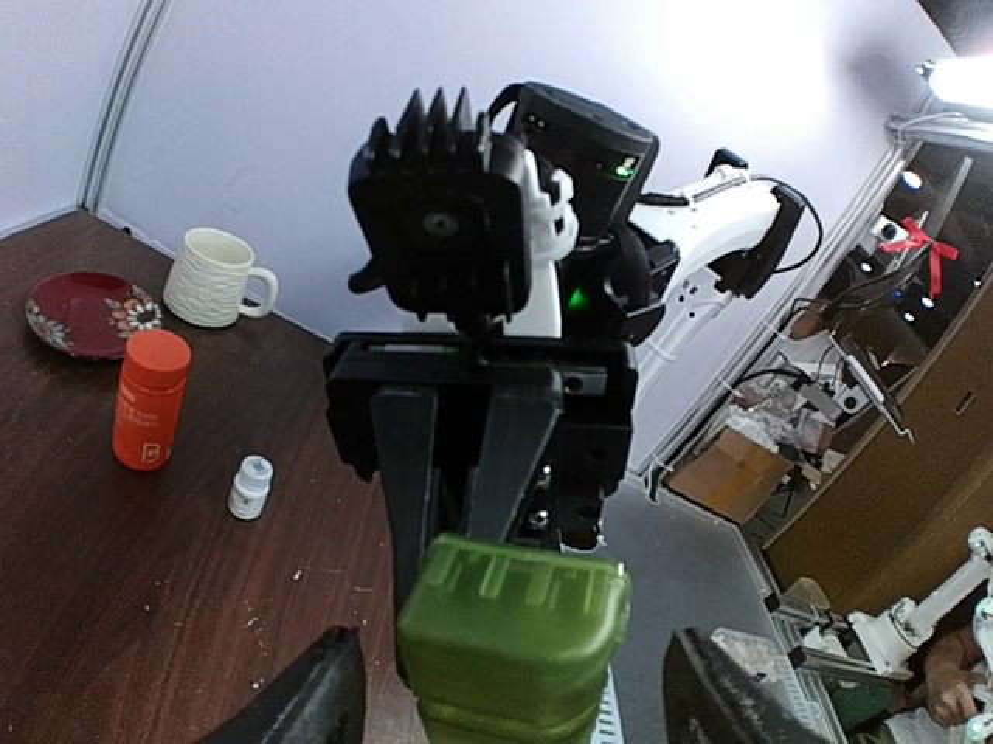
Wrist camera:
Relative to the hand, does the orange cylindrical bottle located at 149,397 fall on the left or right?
Going by the photo, left.

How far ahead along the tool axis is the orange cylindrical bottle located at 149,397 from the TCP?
Approximately 21.9 centimeters.

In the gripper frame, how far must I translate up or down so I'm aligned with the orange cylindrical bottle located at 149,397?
Move 5.0 centimeters down.

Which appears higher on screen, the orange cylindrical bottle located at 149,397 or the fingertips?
The orange cylindrical bottle located at 149,397 is higher in the image.

